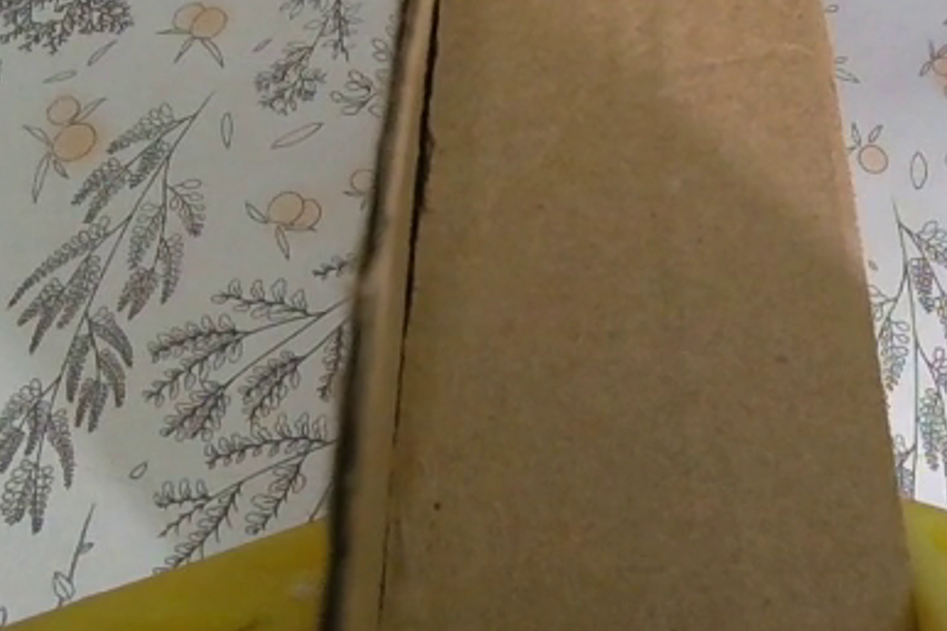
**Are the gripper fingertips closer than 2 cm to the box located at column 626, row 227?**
Nope

